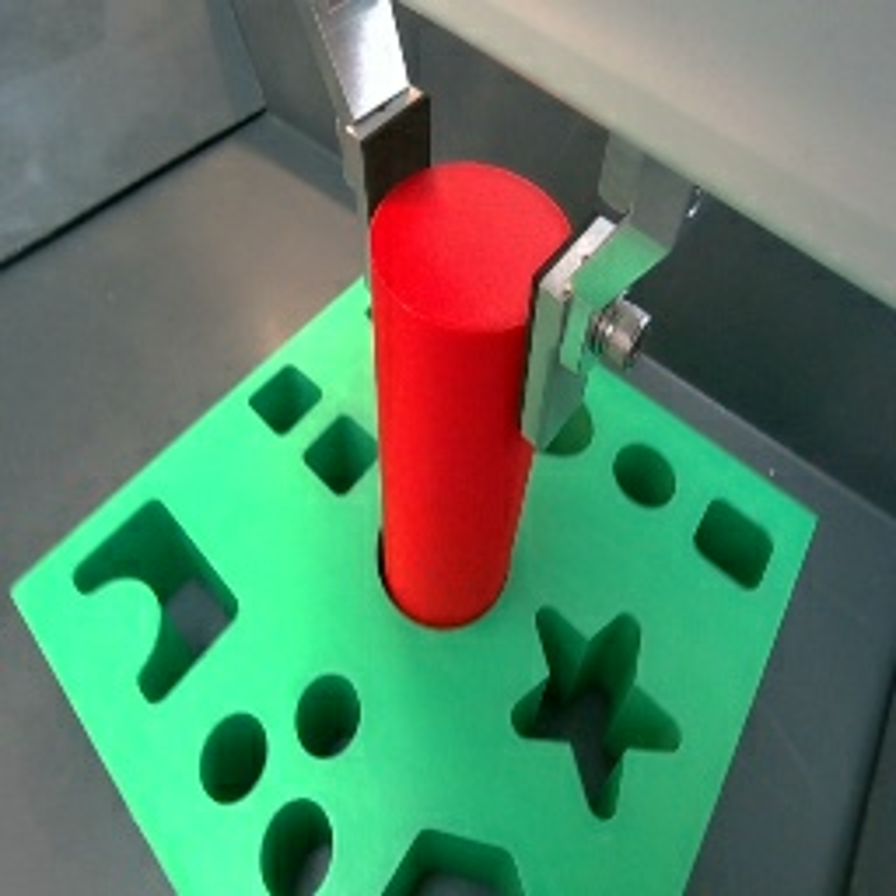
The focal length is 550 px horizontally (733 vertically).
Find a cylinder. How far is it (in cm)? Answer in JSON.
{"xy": [456, 250], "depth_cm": 13.3}
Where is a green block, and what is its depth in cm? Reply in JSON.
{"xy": [187, 701], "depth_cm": 18.7}
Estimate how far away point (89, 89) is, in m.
0.42
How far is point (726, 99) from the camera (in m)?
0.07
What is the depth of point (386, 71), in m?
0.14
